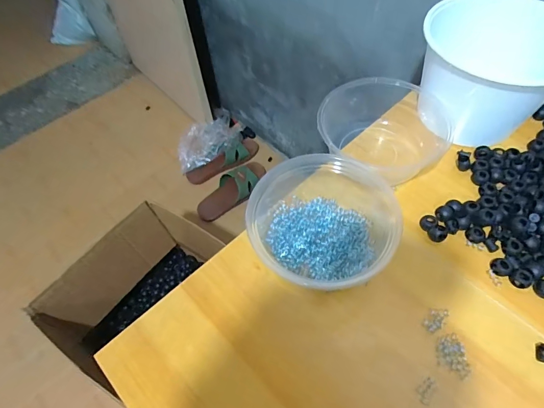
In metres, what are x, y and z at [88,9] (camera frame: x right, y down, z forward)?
(-0.658, -0.694, 1.300)

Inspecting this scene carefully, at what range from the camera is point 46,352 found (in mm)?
783

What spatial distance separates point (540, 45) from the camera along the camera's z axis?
0.378m

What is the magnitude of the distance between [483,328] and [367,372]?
115 millimetres

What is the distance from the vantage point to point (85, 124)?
1.155 metres

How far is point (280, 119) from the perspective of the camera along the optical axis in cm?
98.9

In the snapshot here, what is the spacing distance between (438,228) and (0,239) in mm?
991

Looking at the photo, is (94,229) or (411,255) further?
(94,229)

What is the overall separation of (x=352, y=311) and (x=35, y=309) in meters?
0.561

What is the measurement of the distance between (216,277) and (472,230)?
267 mm

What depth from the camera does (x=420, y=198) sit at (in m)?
0.408

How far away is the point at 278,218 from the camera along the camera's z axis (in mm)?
372

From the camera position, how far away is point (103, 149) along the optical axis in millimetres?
1114

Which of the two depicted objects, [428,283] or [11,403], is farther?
[11,403]

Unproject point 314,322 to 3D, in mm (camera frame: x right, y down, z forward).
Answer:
(39, 108, 331)

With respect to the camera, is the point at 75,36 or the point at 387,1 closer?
the point at 387,1

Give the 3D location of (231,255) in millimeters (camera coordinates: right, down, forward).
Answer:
(-42, 53, 378)

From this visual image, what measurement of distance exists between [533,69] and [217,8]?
73.5 cm

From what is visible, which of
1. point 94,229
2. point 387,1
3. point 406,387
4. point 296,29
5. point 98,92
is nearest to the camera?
point 406,387

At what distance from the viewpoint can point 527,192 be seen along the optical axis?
39.2 centimetres

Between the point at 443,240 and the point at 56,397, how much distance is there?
81.9 centimetres

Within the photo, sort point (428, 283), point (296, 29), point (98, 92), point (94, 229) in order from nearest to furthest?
point (428, 283), point (296, 29), point (94, 229), point (98, 92)

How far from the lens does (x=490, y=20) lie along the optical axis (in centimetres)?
39.8
